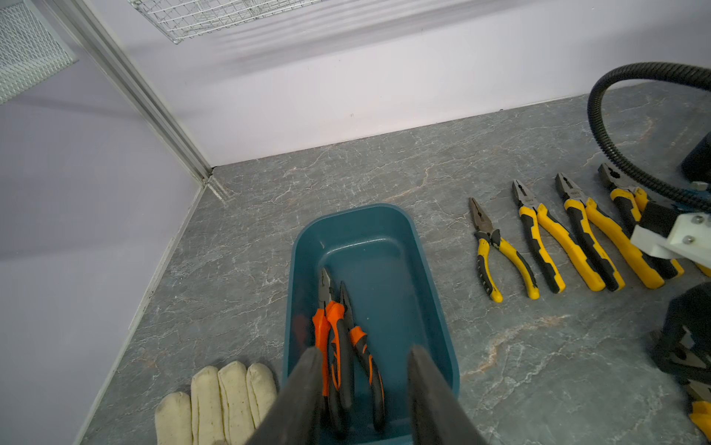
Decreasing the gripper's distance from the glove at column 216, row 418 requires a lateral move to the left.
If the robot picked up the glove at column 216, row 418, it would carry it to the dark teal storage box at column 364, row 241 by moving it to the right in the frame.
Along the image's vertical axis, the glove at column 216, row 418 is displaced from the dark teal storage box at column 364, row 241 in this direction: down.
